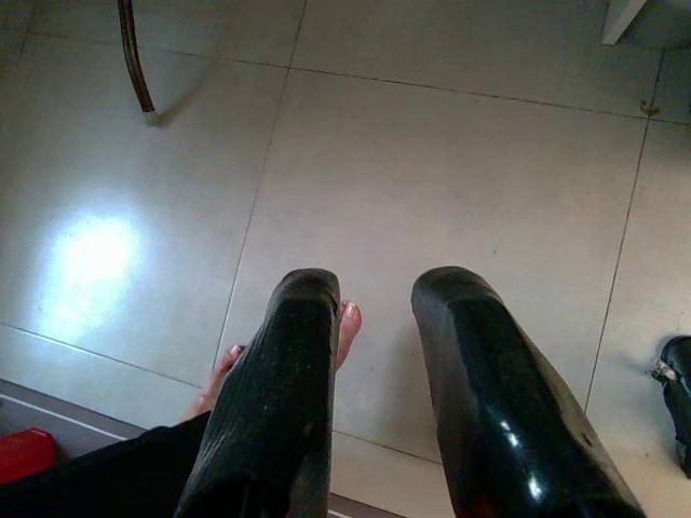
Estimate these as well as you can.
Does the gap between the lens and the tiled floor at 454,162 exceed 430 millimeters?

Yes.

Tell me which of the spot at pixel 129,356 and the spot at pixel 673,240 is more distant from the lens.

The spot at pixel 129,356.

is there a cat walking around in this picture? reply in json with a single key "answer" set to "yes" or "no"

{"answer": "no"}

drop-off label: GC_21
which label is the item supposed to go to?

GC_21

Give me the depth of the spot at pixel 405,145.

687 millimeters.

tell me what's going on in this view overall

the camera looks down past two dark, shiny gripper fingers at a pale floor with large square tiles. someone's bare toes show behind the left finger, and a bright light reflects off the floor on the left. there's also a dark hose or cable end near the top left, something red at the lower left and a dark object at the right edge.

